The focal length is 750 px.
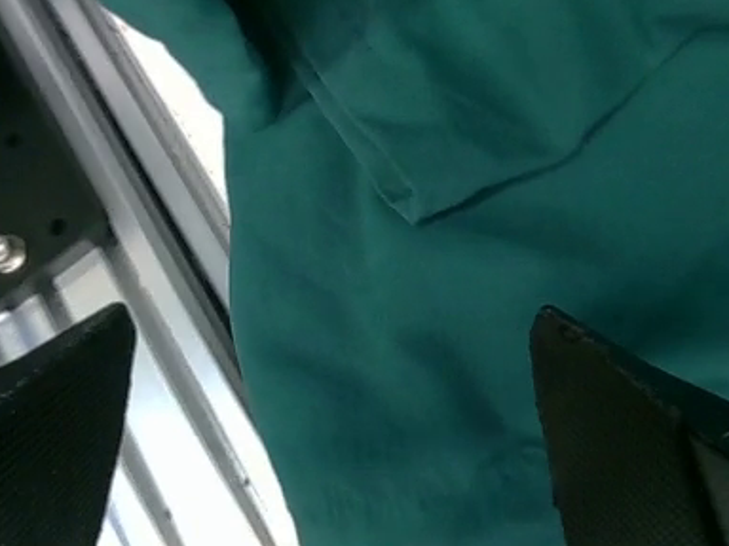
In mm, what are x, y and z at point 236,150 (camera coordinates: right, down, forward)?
(-40, -40, 234)

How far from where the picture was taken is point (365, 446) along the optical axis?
209 mm

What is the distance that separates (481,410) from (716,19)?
0.404ft

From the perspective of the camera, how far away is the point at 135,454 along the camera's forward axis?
0.819 ft

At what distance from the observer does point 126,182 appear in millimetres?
261

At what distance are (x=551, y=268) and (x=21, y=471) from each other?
14.9cm

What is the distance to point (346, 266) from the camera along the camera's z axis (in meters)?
0.221

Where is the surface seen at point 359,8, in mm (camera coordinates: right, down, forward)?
(-1, -81, 223)

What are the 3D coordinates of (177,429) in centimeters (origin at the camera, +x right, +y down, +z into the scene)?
(-6.4, 5.3, 24.9)

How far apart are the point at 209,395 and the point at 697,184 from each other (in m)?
0.162

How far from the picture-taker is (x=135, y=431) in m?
0.251

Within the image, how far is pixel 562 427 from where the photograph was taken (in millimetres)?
133

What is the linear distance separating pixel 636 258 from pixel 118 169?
176mm

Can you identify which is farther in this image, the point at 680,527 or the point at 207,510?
the point at 207,510

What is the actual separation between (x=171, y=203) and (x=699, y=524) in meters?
0.222

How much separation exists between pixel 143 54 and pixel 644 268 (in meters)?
0.198

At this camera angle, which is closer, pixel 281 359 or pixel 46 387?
pixel 46 387

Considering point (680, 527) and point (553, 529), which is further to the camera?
point (553, 529)

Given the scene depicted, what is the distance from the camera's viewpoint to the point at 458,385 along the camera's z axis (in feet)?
0.681

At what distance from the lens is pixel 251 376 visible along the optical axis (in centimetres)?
22.1

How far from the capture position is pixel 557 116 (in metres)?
0.210
